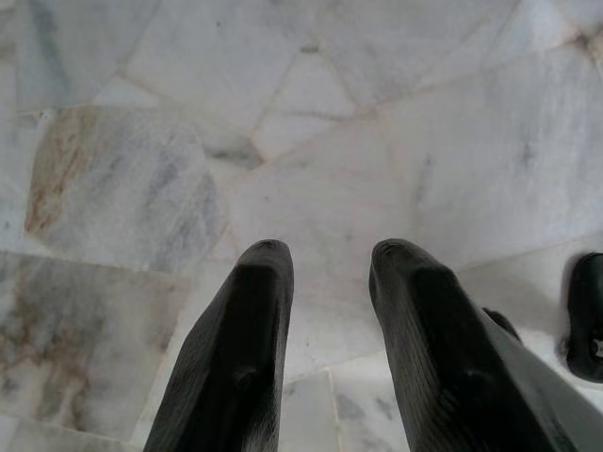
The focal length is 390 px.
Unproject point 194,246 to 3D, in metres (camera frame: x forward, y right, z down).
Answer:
(0.749, -0.217, 0.041)

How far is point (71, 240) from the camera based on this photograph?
2.655ft

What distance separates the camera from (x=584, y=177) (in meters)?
0.642

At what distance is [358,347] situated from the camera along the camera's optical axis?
68.0cm

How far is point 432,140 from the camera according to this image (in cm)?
68.5

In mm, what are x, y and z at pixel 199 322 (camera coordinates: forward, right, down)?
(70, -19, 18)

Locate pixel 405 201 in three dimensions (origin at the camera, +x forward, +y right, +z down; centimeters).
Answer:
(68.3, 18.1, -4.3)

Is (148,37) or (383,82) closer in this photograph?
(383,82)

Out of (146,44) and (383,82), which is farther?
(146,44)

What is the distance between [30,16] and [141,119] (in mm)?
387

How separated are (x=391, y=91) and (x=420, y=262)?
69.1 centimetres

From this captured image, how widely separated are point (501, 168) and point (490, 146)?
43 millimetres

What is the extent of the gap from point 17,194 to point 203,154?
45.2 cm

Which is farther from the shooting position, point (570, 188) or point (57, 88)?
point (57, 88)

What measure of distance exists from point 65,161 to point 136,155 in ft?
0.573

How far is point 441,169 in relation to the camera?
678mm

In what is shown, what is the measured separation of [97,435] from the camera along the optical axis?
771 millimetres

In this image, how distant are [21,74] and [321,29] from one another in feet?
2.273

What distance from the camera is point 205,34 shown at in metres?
0.798

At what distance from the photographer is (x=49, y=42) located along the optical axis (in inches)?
33.86

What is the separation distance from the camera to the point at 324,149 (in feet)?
2.351
